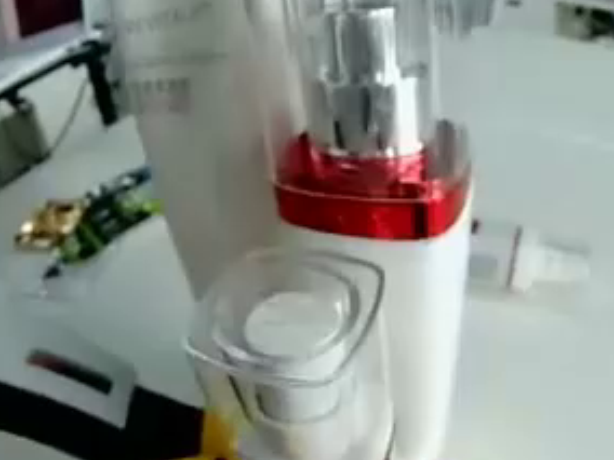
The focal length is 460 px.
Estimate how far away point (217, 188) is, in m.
0.115
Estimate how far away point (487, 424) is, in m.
0.172
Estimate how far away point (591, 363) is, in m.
0.186
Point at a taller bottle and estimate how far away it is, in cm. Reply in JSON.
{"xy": [368, 163], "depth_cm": 8.4}
